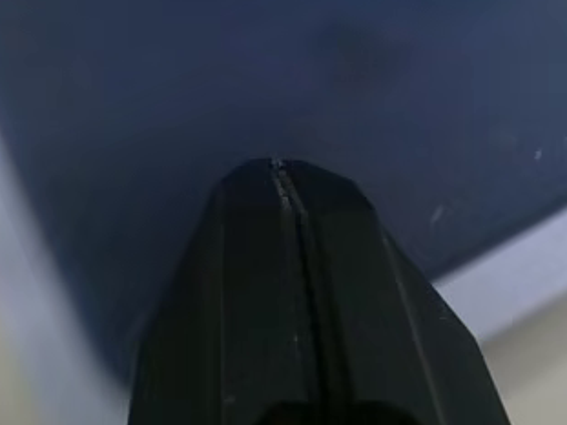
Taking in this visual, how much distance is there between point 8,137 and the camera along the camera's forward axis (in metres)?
0.105

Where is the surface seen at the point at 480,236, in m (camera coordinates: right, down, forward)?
(0.030, 0.003, 0.114)

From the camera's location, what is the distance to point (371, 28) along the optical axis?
0.408ft

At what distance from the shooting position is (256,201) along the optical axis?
0.080 m

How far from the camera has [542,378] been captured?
0.124 meters

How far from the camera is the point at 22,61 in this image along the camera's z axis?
0.359 feet

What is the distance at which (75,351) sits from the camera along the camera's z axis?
9.6cm

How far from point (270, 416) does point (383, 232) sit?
1.01 inches

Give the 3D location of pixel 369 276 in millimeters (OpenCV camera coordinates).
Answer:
(8, 6, 71)

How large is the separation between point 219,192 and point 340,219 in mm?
14

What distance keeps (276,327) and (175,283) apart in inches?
0.52

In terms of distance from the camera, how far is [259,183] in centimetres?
8.4

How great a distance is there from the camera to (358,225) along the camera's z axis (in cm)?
7.6

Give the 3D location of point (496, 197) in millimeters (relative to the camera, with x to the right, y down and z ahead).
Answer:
(33, -3, 115)

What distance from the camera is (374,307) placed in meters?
0.068
